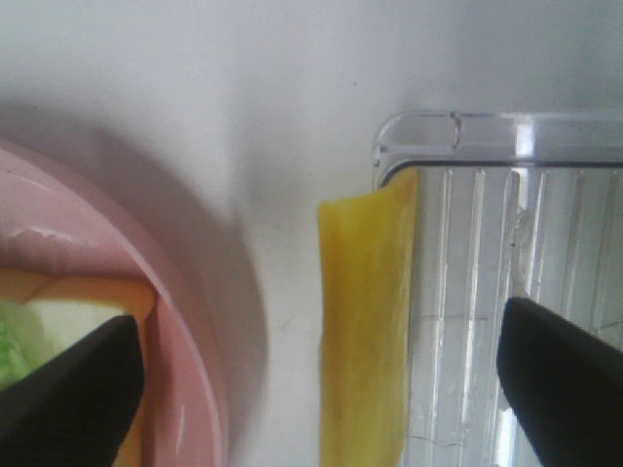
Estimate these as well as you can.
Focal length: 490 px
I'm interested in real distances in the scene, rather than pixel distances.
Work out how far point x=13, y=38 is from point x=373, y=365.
16.2 centimeters.
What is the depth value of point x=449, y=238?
17.6 centimeters.
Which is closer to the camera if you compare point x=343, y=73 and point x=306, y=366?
Point x=343, y=73.
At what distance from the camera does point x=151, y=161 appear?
17.7 centimeters.
